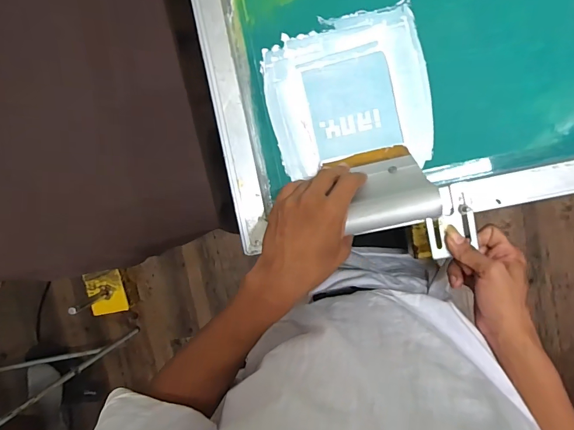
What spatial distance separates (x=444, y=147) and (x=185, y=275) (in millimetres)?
1179

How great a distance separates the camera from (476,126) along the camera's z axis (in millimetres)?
441

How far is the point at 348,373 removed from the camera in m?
0.28

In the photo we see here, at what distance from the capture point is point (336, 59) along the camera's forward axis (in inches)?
17.84

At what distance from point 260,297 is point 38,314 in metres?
1.57

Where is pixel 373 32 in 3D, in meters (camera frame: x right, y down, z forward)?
(0.100, -0.212, 0.445)

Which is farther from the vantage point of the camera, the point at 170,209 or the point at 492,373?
the point at 170,209

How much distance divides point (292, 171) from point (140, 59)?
0.889 feet

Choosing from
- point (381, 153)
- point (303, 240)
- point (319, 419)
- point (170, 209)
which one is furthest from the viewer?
point (170, 209)

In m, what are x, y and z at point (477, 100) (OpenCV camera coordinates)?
(0.220, -0.131, 0.439)

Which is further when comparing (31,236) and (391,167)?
(31,236)

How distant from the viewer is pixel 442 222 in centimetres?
42.2

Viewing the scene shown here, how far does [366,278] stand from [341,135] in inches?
7.42

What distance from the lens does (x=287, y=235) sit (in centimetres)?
33.3

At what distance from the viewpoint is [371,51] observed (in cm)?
44.8

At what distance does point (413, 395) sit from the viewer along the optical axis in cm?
25.3

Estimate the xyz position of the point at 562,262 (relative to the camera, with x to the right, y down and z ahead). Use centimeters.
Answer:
(93.5, 16.4, 127.4)

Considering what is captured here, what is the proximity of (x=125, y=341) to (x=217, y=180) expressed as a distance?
1.20m

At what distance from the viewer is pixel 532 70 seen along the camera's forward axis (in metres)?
0.43

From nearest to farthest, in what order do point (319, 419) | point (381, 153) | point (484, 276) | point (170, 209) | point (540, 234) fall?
point (319, 419)
point (484, 276)
point (381, 153)
point (170, 209)
point (540, 234)

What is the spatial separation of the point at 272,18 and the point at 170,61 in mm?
178

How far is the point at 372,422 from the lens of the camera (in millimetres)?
227
